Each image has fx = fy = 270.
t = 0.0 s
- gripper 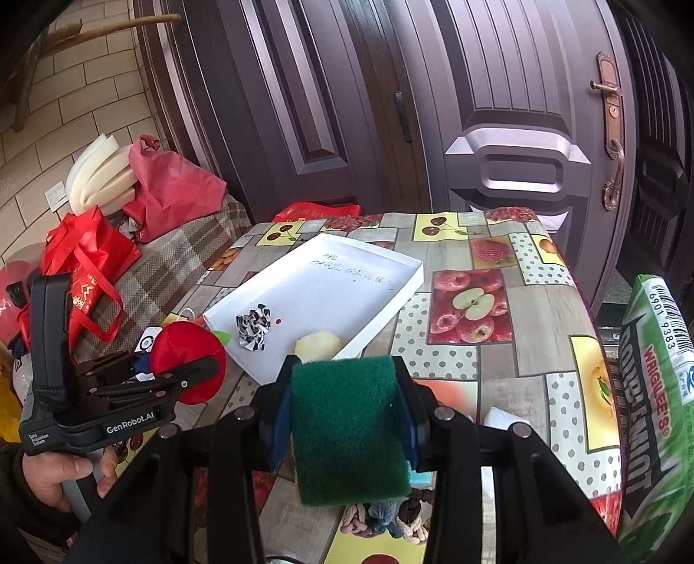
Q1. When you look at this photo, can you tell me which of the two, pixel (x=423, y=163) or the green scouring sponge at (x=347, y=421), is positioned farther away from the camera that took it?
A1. Pixel (x=423, y=163)

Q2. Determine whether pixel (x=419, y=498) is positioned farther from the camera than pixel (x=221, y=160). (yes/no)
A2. No

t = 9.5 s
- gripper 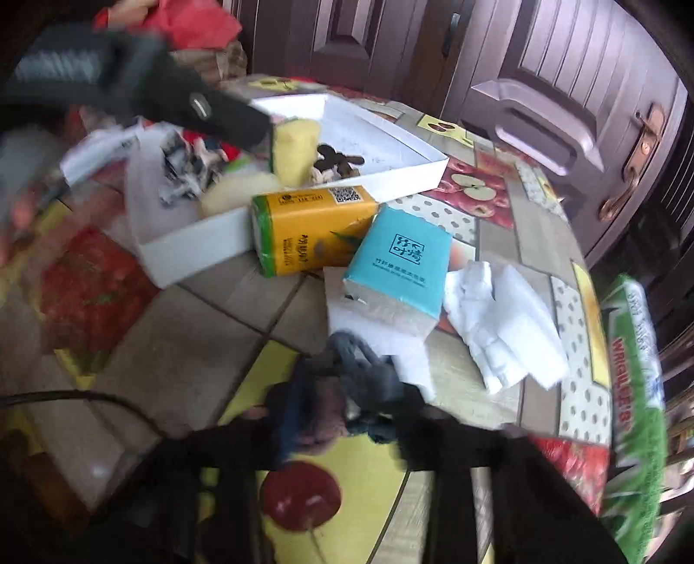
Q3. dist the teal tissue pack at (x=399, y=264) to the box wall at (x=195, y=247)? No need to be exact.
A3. 5 in

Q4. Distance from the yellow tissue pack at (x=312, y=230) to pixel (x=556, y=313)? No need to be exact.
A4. 9 in

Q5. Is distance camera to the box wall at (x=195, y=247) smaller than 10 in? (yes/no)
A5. Yes

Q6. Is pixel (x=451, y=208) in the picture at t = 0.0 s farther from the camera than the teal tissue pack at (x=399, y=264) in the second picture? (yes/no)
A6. Yes

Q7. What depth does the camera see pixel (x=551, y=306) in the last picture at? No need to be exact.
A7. 7 in

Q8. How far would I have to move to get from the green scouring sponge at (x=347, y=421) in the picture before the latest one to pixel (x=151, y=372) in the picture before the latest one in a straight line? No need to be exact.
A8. 8 in

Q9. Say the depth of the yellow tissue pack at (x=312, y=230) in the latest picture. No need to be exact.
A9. 6 in

